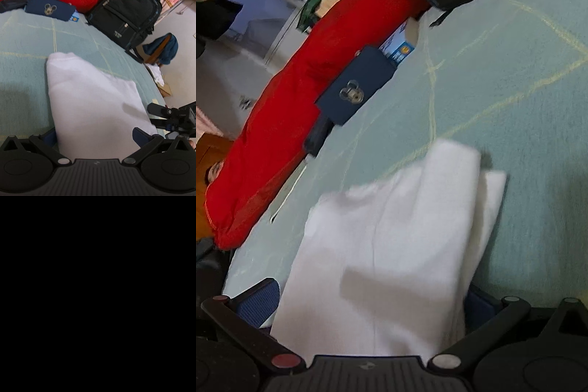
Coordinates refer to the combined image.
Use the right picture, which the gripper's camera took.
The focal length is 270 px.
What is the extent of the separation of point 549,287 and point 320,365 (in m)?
0.101

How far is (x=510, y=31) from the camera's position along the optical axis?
0.757 ft

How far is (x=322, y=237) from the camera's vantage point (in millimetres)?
233

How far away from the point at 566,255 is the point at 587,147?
2.41 inches

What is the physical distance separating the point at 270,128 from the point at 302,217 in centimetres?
50.8

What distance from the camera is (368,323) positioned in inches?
5.16

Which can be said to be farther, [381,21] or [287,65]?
[287,65]

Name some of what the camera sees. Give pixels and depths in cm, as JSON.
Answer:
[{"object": "white fabric", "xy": [395, 245], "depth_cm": 14.8}, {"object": "red quilt", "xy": [302, 89], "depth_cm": 68.8}]

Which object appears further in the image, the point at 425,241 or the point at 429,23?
the point at 429,23

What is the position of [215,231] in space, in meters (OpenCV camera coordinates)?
(-0.794, 0.145, 1.036)

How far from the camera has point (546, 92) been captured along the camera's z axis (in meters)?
0.159

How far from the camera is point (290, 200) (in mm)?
605

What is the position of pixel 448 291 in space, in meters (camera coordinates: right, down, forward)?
(0.025, 0.041, 0.111)

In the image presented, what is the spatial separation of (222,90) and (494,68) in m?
2.460

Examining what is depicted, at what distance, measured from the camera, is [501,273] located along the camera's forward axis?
0.127 meters

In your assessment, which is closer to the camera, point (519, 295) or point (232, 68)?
point (519, 295)

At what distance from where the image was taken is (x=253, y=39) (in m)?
2.168

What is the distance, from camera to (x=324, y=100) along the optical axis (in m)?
0.545
